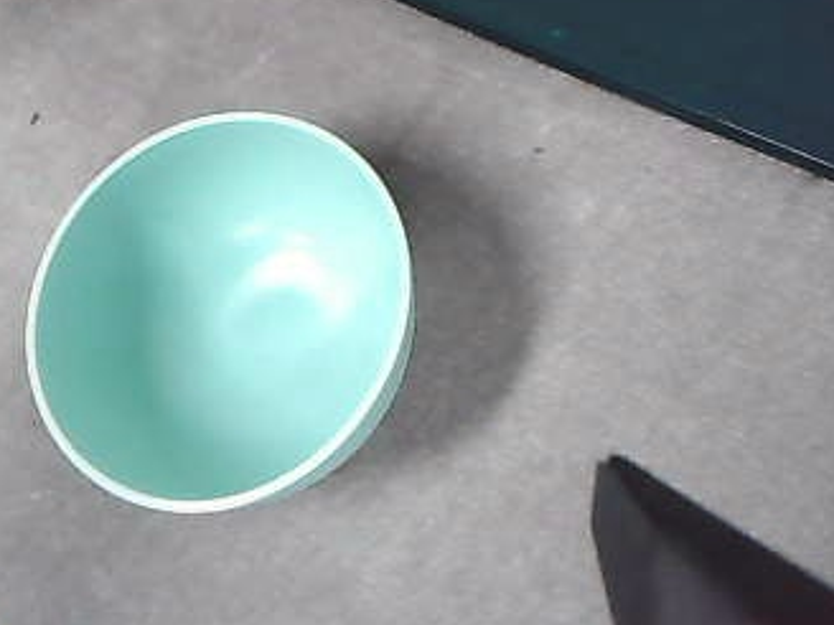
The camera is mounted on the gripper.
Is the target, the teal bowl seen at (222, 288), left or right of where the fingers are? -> left
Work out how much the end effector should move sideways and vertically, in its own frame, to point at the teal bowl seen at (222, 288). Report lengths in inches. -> 0.7 to the left and 3.5 down
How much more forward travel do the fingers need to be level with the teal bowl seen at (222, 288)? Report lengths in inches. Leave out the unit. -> 9.8
